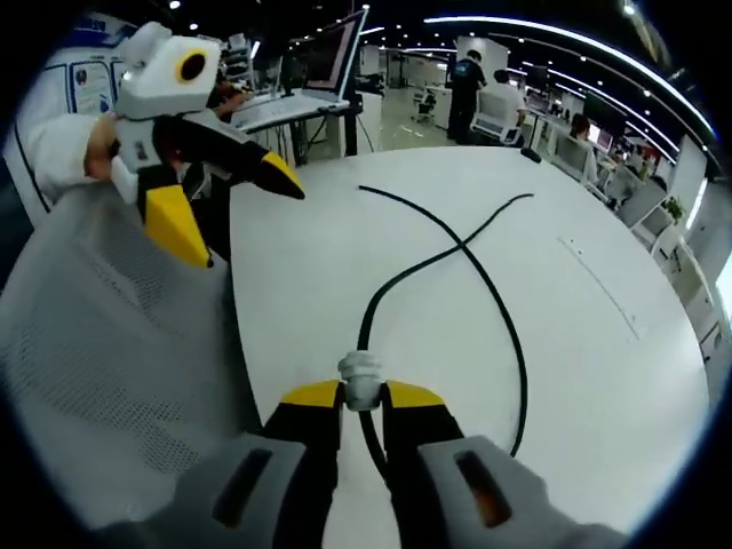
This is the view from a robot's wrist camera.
Q1. Along the viewing direction, how far away is point column 358, row 396?
A. 6.6 cm
B. 4.1 cm
C. 10.8 cm
A1. C

Q2. In this picture, how far from the camera is point column 485, row 92?
A. 670.8 cm
B. 364.7 cm
C. 1233.8 cm
D. 198.2 cm
A2. D

Q3. Find the difference in distance from the camera, point column 423, row 203 versus point column 183, row 333.
A. 16.5 cm
B. 23.4 cm
A3. B

Q4. camera distance: point column 464, row 219 less than point column 544, row 337?
A. Yes
B. No
A4. B

Q5. If I'm looking through this camera, how far away is point column 453, row 363?
A. 9.1 cm
B. 22.8 cm
C. 14.4 cm
A5. B

Q6. Give the 3D distance separating point column 423, row 203 and point column 453, row 363.
A. 17.3 cm
B. 10.0 cm
C. 29.9 cm
A6. C

Q7. how far apart point column 544, row 337 and point column 485, row 92
A. 151.4 cm
B. 310.2 cm
C. 635.9 cm
A7. B

